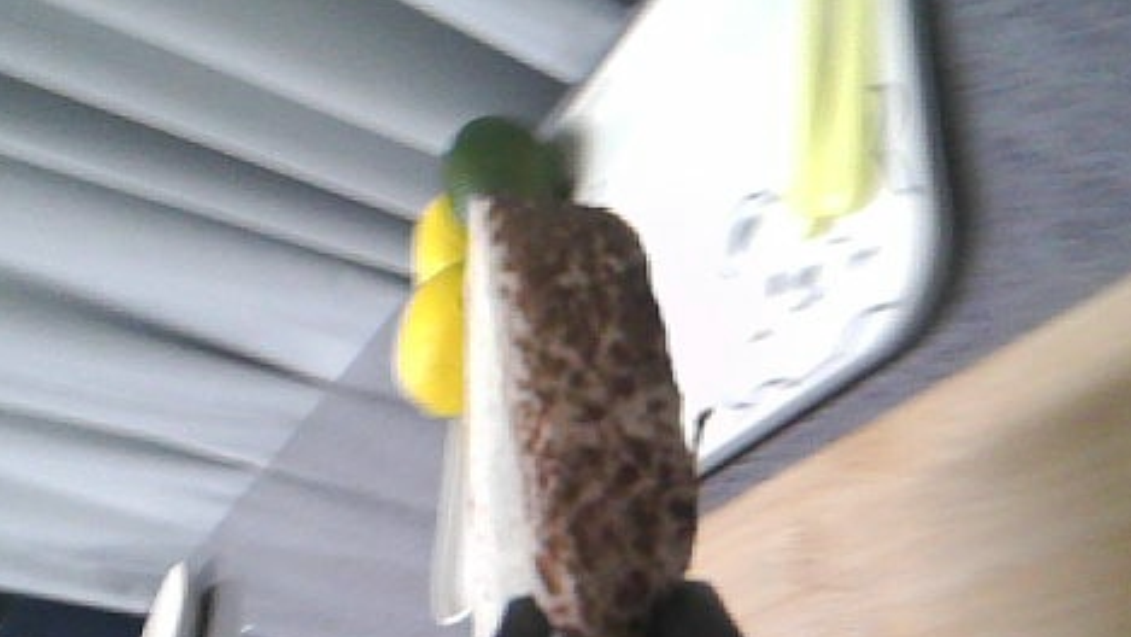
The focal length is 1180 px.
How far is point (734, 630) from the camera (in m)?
0.103
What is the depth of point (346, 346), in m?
1.002
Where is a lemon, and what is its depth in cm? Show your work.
Location: (428, 358)
Edges: (429, 278), (429, 413)
Size in pixels = 413 − 278 = 135 px
Actual size ≈ 7.2 cm
Depth = focal length × actual size ÷ size in pixels = 1180 × 7.2 ÷ 135 = 62.9 cm
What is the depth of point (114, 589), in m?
1.560
